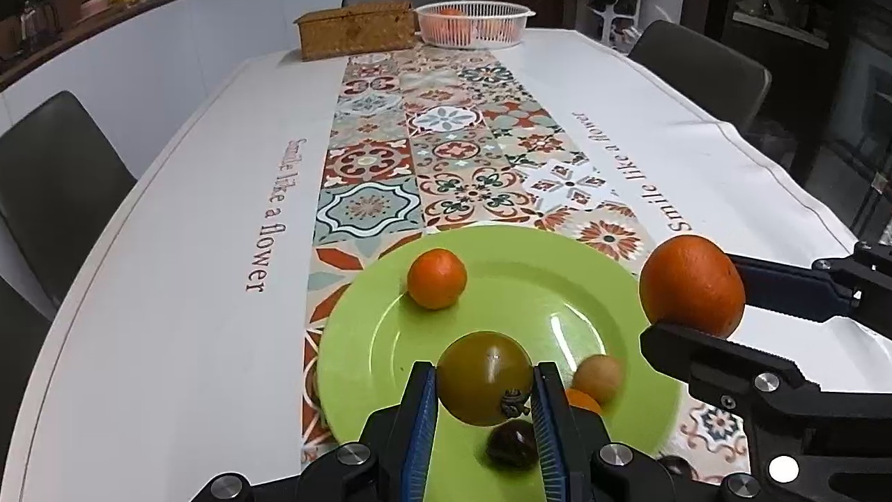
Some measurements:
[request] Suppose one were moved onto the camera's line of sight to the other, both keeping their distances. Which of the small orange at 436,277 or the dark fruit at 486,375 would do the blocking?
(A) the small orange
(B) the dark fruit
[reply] (B)
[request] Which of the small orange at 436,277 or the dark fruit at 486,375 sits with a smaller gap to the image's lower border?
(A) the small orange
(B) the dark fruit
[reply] (B)
